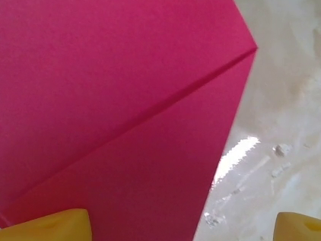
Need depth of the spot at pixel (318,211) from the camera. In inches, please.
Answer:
5.9
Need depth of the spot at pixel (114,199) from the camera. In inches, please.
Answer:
4.0
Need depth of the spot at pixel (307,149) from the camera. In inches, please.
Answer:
5.7
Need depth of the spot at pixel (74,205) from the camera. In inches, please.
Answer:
3.9
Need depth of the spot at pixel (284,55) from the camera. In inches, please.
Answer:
5.4
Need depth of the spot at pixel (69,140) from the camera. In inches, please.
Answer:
3.8
